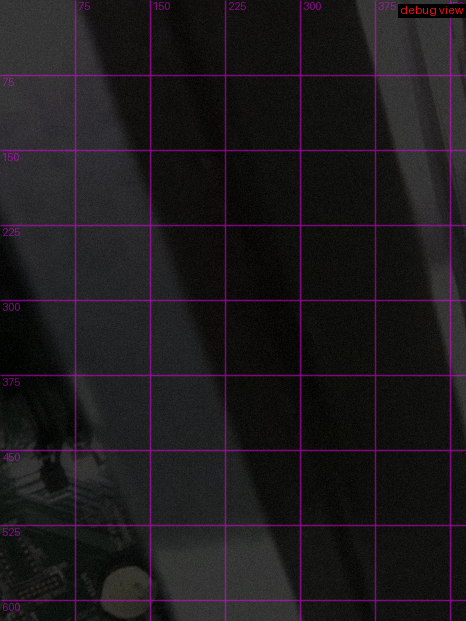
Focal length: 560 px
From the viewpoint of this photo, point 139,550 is 188 millimetres away.
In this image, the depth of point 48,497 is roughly 178 millimetres.
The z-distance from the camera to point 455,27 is 211 millimetres.
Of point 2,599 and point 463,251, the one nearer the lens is point 2,599.
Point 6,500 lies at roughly 175 millimetres from the camera.
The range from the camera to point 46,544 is 180 millimetres.
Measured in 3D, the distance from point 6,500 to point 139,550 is 48 millimetres.
